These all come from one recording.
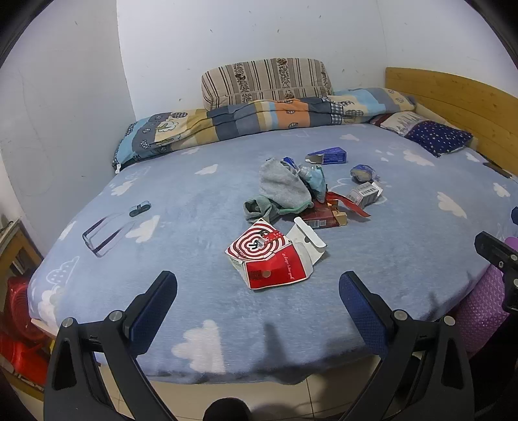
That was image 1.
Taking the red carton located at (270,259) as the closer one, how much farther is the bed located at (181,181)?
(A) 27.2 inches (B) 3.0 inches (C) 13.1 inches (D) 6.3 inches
(C) 13.1 inches
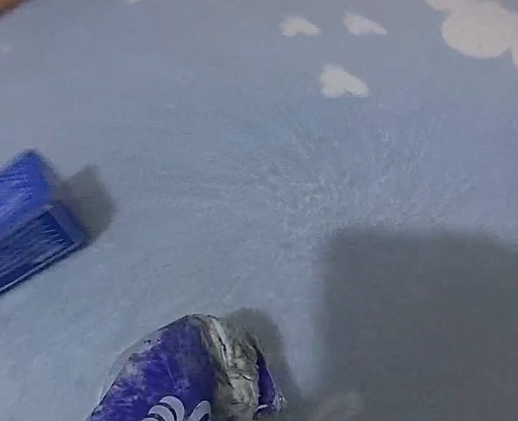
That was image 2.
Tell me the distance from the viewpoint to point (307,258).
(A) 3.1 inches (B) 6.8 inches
(B) 6.8 inches
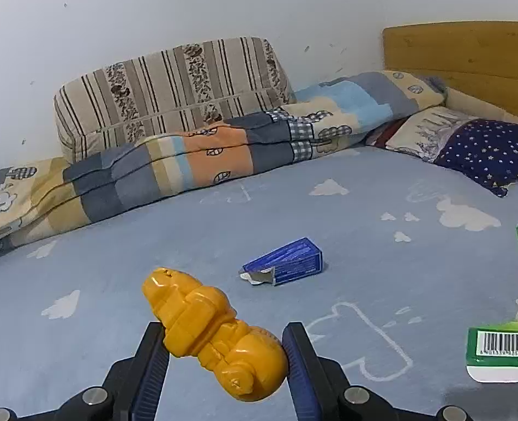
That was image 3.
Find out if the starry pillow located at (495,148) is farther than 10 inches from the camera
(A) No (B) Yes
(B) Yes
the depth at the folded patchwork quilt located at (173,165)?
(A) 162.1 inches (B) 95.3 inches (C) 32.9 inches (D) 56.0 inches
(C) 32.9 inches
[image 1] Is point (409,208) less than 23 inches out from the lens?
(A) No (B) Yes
(B) Yes
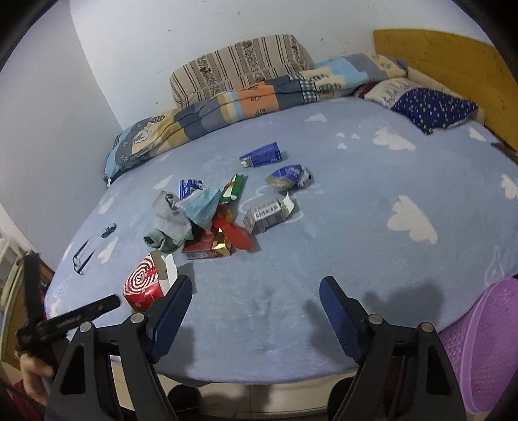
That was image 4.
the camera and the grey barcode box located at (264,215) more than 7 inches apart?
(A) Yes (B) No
(A) Yes
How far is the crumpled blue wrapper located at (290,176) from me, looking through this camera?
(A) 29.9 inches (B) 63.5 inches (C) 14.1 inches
(C) 14.1 inches
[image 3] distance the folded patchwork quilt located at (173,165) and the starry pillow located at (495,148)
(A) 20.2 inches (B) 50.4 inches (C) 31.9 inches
(C) 31.9 inches
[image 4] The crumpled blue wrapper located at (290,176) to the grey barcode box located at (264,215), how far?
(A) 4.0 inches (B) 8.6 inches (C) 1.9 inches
(A) 4.0 inches
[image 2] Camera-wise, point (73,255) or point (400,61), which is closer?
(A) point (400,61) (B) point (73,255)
(B) point (73,255)
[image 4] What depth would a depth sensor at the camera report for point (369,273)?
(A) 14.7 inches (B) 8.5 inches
(B) 8.5 inches
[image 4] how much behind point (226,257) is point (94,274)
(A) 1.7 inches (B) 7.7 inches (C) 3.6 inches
(C) 3.6 inches
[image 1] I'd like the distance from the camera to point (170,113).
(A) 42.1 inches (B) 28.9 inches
(A) 42.1 inches
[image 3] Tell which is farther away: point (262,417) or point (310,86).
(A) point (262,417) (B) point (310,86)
(B) point (310,86)
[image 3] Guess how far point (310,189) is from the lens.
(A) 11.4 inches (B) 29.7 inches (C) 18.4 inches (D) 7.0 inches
(B) 29.7 inches
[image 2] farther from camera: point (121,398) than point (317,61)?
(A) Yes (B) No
(B) No
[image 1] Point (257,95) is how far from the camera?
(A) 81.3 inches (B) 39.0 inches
(B) 39.0 inches
